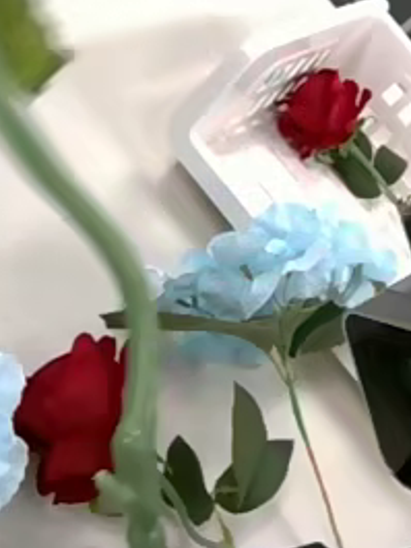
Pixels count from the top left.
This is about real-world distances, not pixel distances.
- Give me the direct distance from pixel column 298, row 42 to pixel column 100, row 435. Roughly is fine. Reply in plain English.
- Roughly 0.36 m in a straight line.
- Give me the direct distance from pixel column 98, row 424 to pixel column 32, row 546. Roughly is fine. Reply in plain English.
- Roughly 0.07 m in a straight line.
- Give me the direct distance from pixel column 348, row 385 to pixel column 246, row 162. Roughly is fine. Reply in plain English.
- Roughly 0.20 m in a straight line.
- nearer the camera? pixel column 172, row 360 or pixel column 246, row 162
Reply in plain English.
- pixel column 172, row 360
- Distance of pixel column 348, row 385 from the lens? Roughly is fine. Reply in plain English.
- About 0.63 m from the camera.
